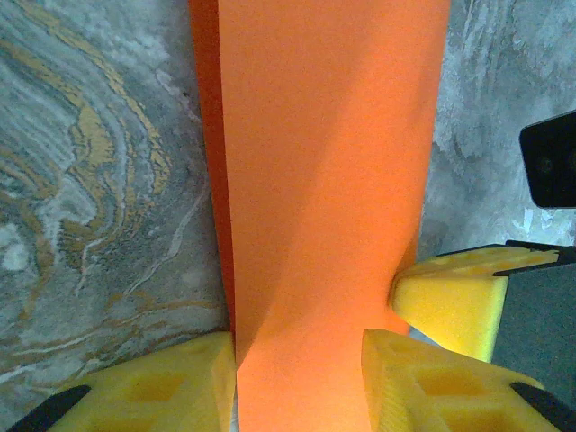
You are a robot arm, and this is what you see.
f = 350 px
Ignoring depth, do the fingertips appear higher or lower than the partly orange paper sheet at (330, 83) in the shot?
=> lower
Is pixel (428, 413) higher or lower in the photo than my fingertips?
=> lower
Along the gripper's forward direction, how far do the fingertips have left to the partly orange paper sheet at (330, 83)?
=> approx. 0.034 meters
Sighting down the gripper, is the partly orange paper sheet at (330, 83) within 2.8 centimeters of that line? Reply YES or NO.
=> NO
